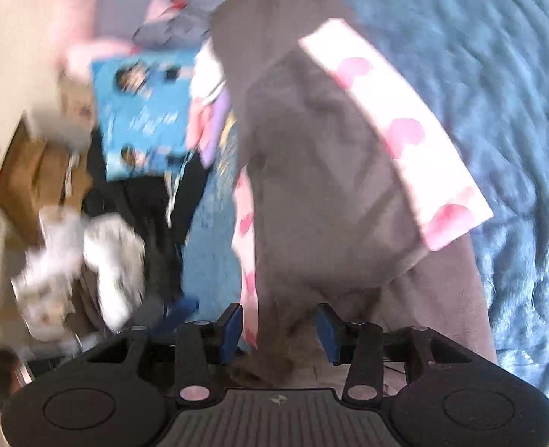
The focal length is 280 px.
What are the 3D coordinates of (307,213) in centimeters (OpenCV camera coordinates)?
(2.1, -0.6, 17.9)

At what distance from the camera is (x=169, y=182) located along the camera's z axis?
0.930m

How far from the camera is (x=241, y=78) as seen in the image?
1.032 ft

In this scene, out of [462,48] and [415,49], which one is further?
[415,49]

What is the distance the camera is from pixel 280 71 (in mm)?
225

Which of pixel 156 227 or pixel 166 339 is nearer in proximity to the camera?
pixel 166 339

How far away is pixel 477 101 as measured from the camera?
91mm

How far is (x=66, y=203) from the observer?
1.093m

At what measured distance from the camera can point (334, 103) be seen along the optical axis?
173 millimetres

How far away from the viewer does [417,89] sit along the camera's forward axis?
0.122 m

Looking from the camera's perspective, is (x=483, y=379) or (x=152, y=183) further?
(x=152, y=183)

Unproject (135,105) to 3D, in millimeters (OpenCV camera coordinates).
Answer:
(-390, -338, 682)

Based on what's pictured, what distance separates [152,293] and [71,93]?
38.99 inches

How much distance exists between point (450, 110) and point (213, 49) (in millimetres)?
378

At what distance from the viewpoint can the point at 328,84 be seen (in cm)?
17.9

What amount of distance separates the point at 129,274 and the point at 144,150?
0.392m

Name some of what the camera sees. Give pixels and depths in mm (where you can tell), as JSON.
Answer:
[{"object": "grey trousers", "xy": [328, 191], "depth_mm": 169}, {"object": "cardboard box", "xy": [38, 177]}]

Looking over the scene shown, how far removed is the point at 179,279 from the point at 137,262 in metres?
0.227
